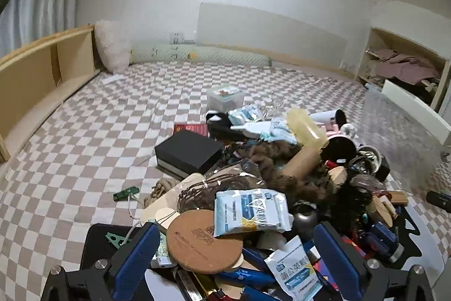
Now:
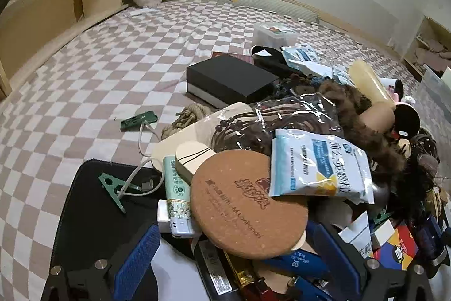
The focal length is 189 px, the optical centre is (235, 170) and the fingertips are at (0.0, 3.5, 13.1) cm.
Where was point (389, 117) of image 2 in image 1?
[313, 158]
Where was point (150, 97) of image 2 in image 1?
[131, 172]
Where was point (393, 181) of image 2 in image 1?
[328, 205]
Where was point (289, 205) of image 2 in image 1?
[228, 240]
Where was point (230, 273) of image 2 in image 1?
[199, 287]
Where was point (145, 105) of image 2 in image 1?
[128, 179]
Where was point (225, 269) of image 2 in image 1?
[195, 285]
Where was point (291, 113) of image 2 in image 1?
[226, 178]
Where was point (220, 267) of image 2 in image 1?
[192, 285]
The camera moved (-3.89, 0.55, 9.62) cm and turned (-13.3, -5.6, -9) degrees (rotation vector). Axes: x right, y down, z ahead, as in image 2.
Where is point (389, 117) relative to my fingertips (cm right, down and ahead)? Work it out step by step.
Match in image 1: (313, 158)
Lens distortion: too large to triangulate
Depth by eye ~ 18.6 cm
Right of the camera ~ 21.0 cm
Down from the camera ~ -7.2 cm
From the fingertips = (right, down, depth) - fingertips = (21.0, -7.2, 18.6) - (0.0, 3.5, 13.1) = (21.0, -10.7, 5.5) cm
Between the fingers? no
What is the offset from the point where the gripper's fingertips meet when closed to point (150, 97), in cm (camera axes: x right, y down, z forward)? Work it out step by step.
Match in image 1: (131, 172)
Lens distortion: too large to triangulate
Depth by eye ~ 26.3 cm
Right of the camera ~ -13.4 cm
Down from the camera ~ -11.6 cm
From the fingertips = (right, down, depth) - fingertips = (-13.4, -11.6, 26.3) - (0.0, 3.5, 13.1) = (-13.4, -15.1, 13.2) cm
Between the fingers? no
